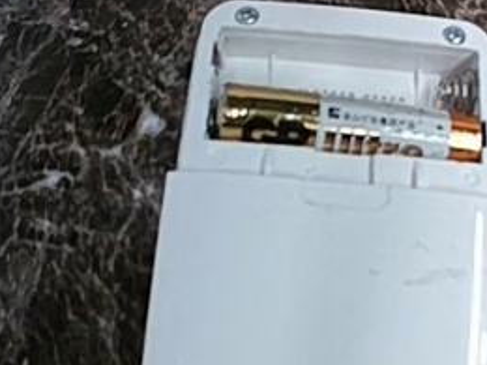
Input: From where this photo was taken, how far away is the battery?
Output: 0.099 m
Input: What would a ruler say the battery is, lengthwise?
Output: 0.043 m
